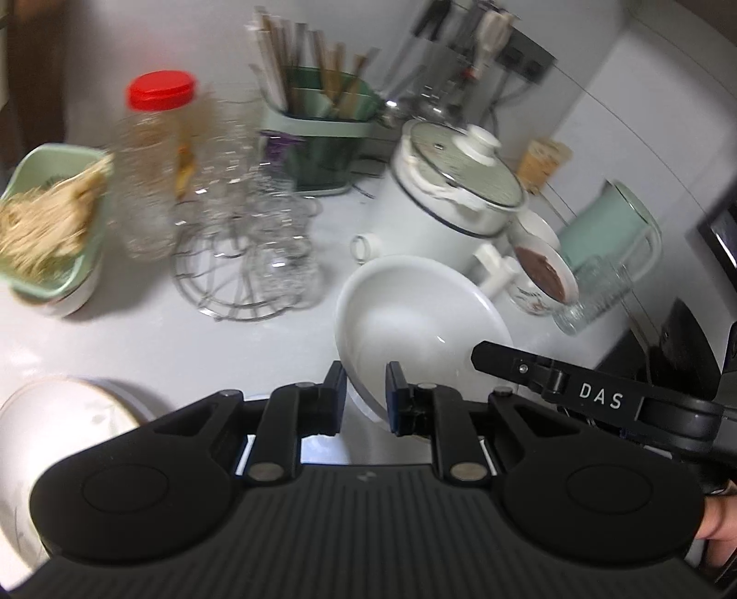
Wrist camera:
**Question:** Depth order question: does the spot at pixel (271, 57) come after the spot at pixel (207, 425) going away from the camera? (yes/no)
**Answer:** yes

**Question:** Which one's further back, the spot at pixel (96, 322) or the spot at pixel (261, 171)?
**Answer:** the spot at pixel (261, 171)

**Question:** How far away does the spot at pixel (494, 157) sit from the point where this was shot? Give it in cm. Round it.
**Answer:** 39 cm

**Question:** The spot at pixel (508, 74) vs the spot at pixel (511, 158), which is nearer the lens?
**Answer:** the spot at pixel (508, 74)

